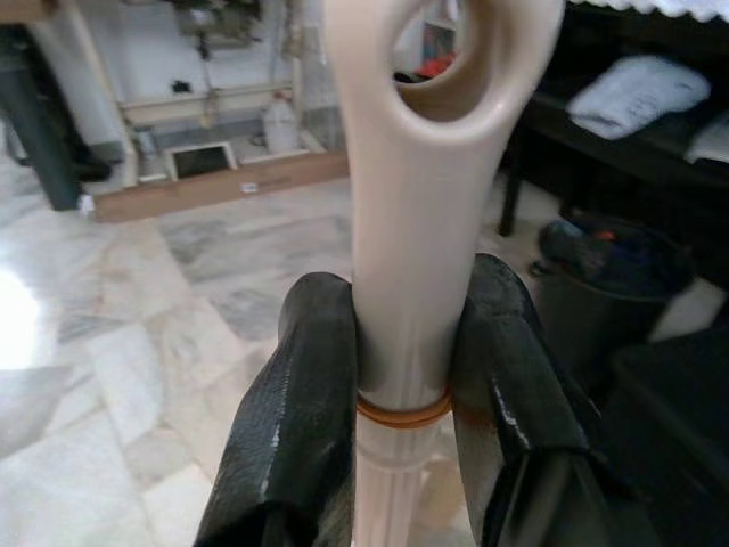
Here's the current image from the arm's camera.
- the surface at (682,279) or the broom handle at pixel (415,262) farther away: The surface at (682,279)
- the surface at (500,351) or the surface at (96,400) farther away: The surface at (96,400)
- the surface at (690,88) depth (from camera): 93.0 centimeters
